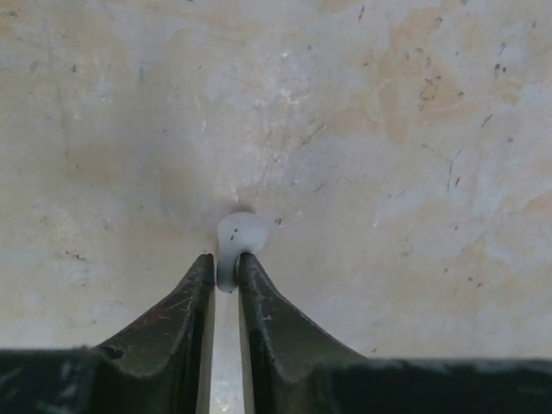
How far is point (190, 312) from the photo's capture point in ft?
0.31

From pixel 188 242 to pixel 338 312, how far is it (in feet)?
0.22

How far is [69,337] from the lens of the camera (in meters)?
0.16

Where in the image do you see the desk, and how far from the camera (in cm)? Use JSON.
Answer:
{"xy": [427, 104], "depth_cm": 16.3}

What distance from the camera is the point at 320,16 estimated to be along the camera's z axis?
0.472 feet

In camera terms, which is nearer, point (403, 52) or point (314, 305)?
point (403, 52)

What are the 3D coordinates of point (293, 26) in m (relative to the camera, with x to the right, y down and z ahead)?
(0.005, -0.056, 0.143)

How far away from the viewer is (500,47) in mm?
163

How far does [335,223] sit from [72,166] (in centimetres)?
9.1

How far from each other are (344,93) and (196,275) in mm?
78

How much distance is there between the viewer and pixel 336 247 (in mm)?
171

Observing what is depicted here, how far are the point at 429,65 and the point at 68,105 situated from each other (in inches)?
4.62

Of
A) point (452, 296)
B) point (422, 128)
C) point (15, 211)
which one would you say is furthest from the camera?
point (452, 296)

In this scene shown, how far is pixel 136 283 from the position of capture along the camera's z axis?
15.6 cm

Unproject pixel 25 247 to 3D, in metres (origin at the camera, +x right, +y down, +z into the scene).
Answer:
(-0.081, 0.013, 0.142)

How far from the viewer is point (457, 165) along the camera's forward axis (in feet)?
0.57

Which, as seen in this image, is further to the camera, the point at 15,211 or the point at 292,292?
the point at 292,292

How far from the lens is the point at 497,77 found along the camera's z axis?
0.546ft
